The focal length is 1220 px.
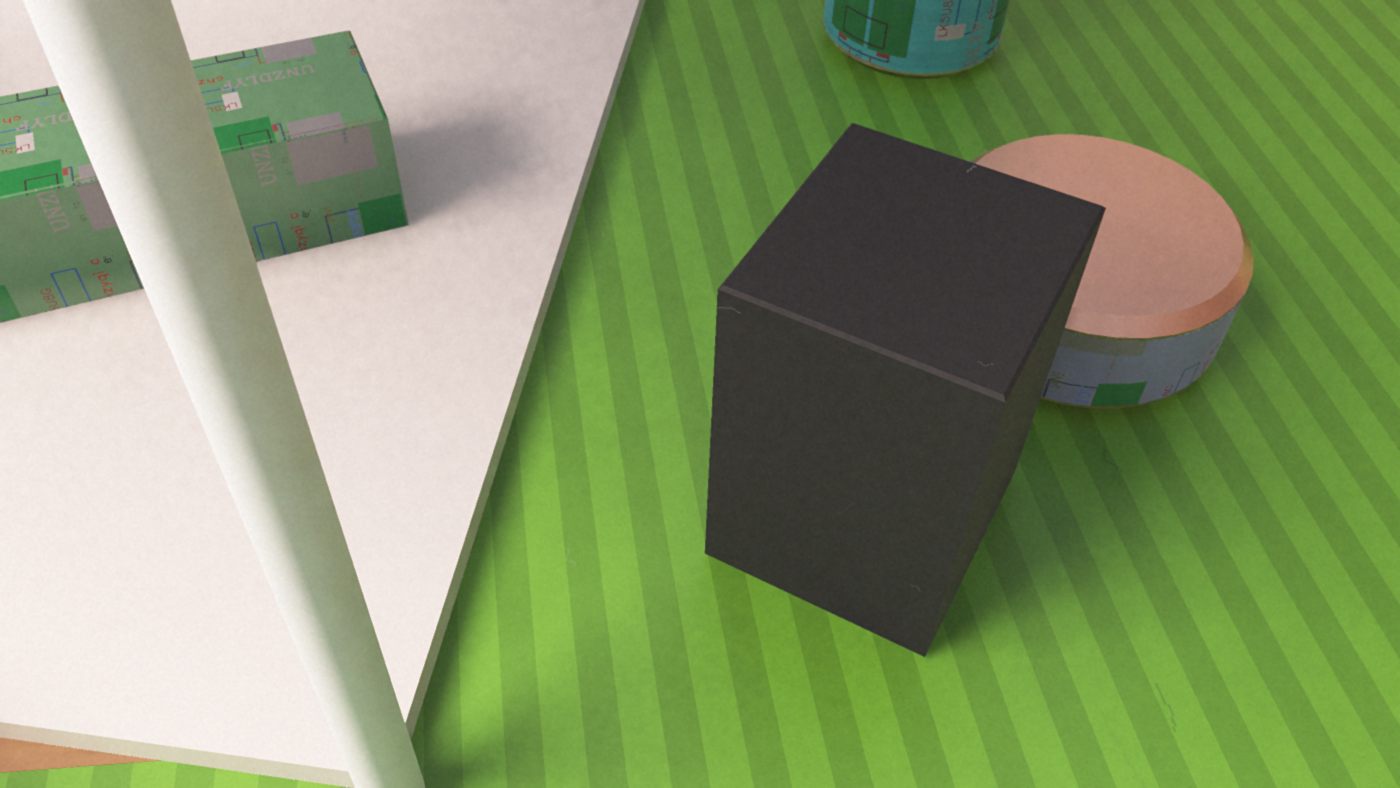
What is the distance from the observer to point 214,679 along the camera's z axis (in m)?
0.265

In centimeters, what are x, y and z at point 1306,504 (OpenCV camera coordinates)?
(15.6, 2.8, 31.5)

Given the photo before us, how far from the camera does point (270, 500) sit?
17.1cm

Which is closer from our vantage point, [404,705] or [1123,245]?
[404,705]

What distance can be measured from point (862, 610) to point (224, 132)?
0.692ft

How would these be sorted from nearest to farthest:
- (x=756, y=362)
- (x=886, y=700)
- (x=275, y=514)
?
(x=275, y=514) → (x=756, y=362) → (x=886, y=700)

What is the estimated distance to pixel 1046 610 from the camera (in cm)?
29.1

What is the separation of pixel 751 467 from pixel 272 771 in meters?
0.120

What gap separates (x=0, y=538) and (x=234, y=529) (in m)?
0.054

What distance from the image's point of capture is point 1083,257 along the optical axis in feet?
0.819

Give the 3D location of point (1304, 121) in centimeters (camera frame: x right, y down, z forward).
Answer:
(21.2, -9.6, 43.0)

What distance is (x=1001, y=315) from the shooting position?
0.754 feet

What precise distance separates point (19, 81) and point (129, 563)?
0.709ft

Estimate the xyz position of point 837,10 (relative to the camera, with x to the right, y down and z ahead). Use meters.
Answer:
(0.049, -0.138, 0.439)

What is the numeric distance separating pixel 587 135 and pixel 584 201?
25 mm

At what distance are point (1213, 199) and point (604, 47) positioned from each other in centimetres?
21.2

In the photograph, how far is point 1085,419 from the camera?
33.3 cm

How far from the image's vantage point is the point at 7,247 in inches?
12.59

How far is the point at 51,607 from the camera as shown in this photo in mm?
276

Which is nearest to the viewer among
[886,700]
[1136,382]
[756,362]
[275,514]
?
[275,514]

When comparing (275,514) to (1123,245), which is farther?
(1123,245)

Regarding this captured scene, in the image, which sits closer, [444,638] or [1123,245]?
[444,638]

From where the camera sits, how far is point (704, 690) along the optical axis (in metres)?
0.275
